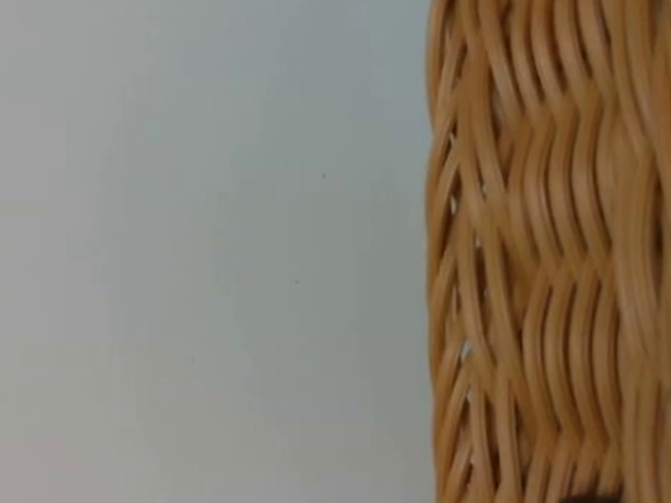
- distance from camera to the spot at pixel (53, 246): 239mm
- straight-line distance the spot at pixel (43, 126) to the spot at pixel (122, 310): 55mm
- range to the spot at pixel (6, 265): 232mm
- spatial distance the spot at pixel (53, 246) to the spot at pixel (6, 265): 13mm
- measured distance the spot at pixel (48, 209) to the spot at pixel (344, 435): 105mm
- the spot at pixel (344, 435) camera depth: 263mm
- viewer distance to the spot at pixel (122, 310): 243mm
